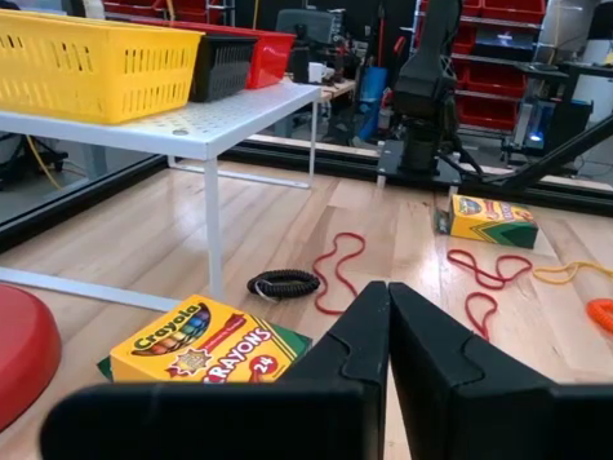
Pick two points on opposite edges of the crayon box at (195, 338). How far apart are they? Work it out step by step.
Physical size: about 10.9 cm
Edge pixels: (127, 338), (309, 338)
Apparent size = 309 - 127 = 182 px
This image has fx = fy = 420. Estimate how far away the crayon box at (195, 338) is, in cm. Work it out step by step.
Distance = focal length * physical size / apparent size = 420 * 10.9 / 182 = 25.2 cm
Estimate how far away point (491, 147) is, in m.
3.641
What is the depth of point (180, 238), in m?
0.424
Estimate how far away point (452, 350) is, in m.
0.069
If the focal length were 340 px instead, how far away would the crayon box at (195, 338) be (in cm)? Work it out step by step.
Distance = focal length * physical size / apparent size = 340 * 10.9 / 182 = 20.4 cm
